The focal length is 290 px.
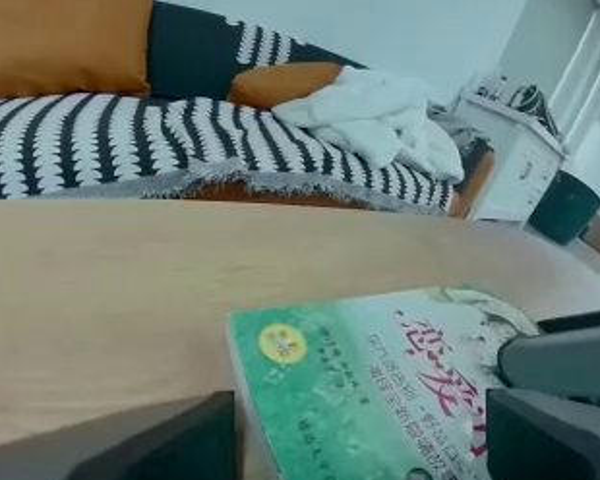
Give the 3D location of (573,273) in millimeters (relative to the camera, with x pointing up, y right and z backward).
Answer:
(-52, 433, -337)

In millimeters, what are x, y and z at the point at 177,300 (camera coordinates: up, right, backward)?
(-29, -60, -139)

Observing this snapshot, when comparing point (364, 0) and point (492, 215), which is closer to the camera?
point (364, 0)

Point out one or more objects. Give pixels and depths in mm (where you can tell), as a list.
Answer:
- orange cushion (51, 28)
- book (376, 415): 97 mm

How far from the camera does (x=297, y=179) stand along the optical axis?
0.607 meters

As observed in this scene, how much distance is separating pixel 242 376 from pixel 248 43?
42.40 inches

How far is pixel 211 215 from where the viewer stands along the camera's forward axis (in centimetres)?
21.0

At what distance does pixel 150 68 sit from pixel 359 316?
100.3 cm

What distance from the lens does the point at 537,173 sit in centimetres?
146.5

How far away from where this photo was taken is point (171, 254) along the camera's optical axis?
0.543 ft

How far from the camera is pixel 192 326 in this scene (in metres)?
0.130

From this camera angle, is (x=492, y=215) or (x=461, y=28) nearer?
(x=461, y=28)

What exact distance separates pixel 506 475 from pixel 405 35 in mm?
1540

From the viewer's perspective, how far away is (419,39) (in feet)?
3.841

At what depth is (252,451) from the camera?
95 millimetres

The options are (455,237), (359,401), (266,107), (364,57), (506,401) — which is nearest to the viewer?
(506,401)

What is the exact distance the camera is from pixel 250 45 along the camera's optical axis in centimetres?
90.8

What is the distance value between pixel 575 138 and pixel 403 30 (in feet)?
10.440
